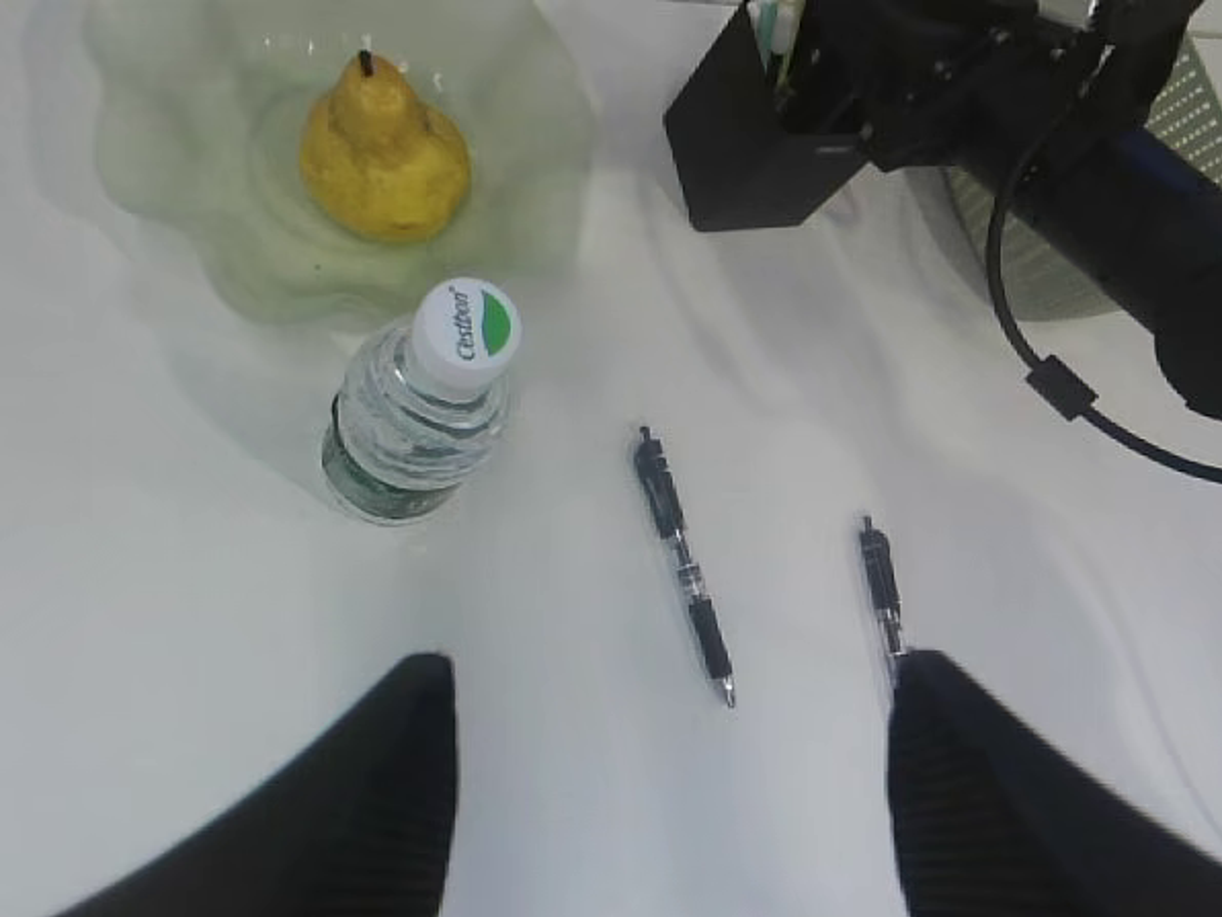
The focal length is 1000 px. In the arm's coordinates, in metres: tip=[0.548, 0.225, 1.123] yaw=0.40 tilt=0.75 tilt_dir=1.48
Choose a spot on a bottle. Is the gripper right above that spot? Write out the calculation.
Bottle: at (425, 390)
Going straight down, the gripper lands at: (339, 736)
Error right in the image ≈ 0.000 m
Error up in the image ≈ 0.106 m
Image right, in the arm's axes = (cos(yaw), sin(yaw)) = (cos(0.40), sin(0.40)) = (0.921, 0.389)
Image up, in the arm's axes = (-sin(yaw), cos(yaw)) = (-0.389, 0.921)
Move = error right × image right + error up × image up = 0.000 × (0.921, 0.389) + 0.106 × (-0.389, 0.921) = (-0.041, 0.098) m
Goal = tip + move = (0.548, 0.225) + (-0.041, 0.098) = (0.507, 0.323) m
Length of the move = √((-0.041)² + 0.098²) = 0.106 m
Lined up (within 0.02 m)? 0.106 ≥ 0.02, so no
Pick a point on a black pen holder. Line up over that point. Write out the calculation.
Black pen holder: at (753, 173)
Going straight down, the gripper lands at: (339, 736)
Error right in the image ≈ 0.170 m
Error up in the image ≈ 0.277 m
Image right, in the arm's axes = (cos(yaw), sin(yaw)) = (cos(0.40), sin(0.40)) = (0.921, 0.389)
Image up, in the arm's axes = (-sin(yaw), cos(yaw)) = (-0.389, 0.921)
Move = error right × image right + error up × image up = 0.170 × (0.921, 0.389) + 0.277 × (-0.389, 0.921) = (0.049, 0.321) m
Goal = tip + move = (0.548, 0.225) + (0.049, 0.321) = (0.597, 0.546) m
Length of the move = √(0.049² + 0.321²) = 0.325 m
Lined up before the move (within 0.02 m)? 0.325 ≥ 0.02, so no
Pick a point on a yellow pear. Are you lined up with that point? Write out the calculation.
Yellow pear: at (384, 163)
Going straight down, the gripper lands at: (339, 736)
Error right in the image ≈ -0.009 m (as if seen from straight overhead; perspective puts the point's pixel right of the landing spot)
Error up in the image ≈ 0.240 m
Image right, in the arm's axes = (cos(yaw), sin(yaw)) = (cos(0.40), sin(0.40)) = (0.921, 0.389)
Image up, in the arm's axes = (-sin(yaw), cos(yaw)) = (-0.389, 0.921)
Move = error right × image right + error up × image up = -0.009 × (0.921, 0.389) + 0.240 × (-0.389, 0.921) = (-0.102, 0.218) m
Goal = tip + move = (0.548, 0.225) + (-0.102, 0.218) = (0.446, 0.443) m
Length of the move = √((-0.102)² + 0.218²) = 0.241 m
Lined up (within 0.02 m)? 0.241 ≥ 0.02, so no
